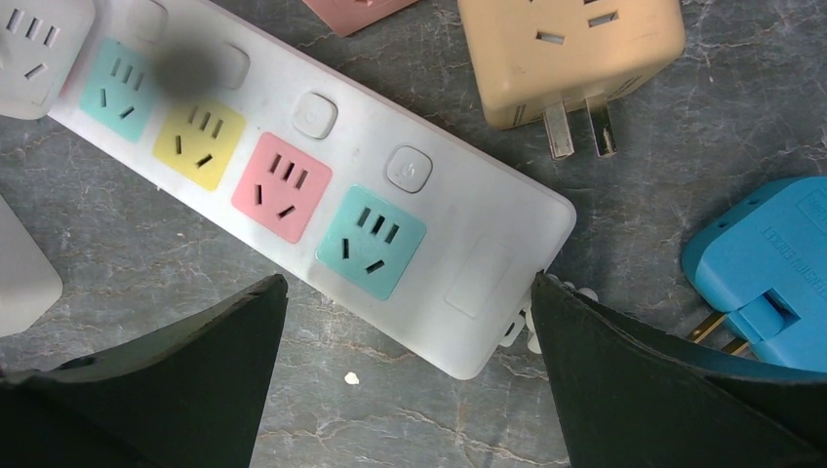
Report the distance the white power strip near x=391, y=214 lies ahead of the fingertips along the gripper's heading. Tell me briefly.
23 millimetres from the fingertips.
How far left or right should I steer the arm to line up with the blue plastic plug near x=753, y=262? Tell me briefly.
Roughly 121 millimetres right.
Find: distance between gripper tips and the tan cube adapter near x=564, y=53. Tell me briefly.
Distance is 87 millimetres.
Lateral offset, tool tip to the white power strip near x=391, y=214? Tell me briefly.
I'd say 6 millimetres left.
